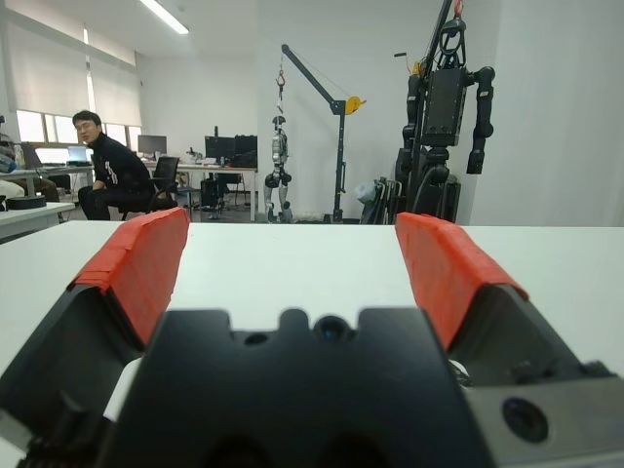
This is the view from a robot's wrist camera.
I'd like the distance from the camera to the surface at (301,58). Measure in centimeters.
Around 281.2 centimeters.
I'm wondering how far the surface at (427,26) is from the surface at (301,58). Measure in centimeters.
Around 115.7 centimeters.
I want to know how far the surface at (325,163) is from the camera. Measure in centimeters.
Around 303.2 centimeters.
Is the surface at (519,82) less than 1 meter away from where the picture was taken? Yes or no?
No.
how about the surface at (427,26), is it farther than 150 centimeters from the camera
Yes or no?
Yes.
